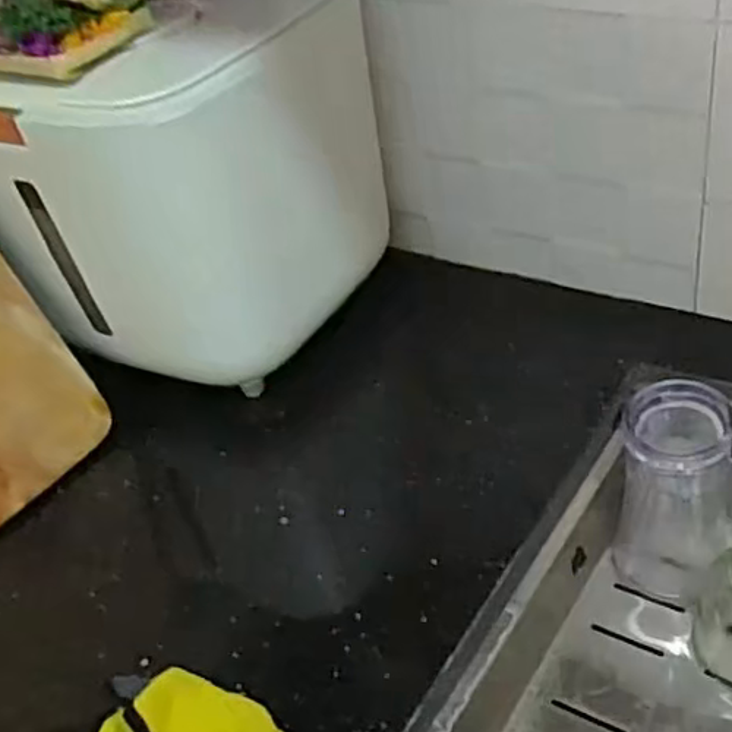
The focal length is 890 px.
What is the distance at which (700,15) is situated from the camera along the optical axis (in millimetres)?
574

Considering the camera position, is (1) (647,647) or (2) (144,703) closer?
(2) (144,703)

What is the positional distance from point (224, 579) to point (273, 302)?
0.706 ft

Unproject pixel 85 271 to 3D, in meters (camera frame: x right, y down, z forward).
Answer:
(-0.195, -0.065, 0.666)

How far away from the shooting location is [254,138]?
62.0 centimetres

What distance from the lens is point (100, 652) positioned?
56.9cm

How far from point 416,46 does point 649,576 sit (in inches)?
17.14

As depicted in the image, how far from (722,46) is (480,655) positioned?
0.420 metres

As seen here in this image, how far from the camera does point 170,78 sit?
23.40 inches

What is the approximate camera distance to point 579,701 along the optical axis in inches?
20.06

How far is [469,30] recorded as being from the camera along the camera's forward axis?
67.6 cm

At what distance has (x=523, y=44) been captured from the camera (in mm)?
659

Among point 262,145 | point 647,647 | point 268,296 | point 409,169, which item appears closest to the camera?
point 647,647

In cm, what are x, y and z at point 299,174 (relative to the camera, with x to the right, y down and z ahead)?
(-4.6, -13.9, 67.6)

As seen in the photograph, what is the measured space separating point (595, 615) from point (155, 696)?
272mm

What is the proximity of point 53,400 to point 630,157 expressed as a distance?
46.4 cm

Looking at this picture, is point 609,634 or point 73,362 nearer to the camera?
point 609,634

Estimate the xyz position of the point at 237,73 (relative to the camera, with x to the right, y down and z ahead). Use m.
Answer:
(-0.080, -0.188, 0.606)

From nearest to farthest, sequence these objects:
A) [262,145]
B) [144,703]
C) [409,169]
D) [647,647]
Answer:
[144,703] < [647,647] < [262,145] < [409,169]

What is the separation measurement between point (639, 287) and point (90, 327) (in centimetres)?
42.6

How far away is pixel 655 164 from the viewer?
0.649 m

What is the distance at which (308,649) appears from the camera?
0.530 m

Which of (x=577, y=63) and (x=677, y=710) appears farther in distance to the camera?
(x=577, y=63)
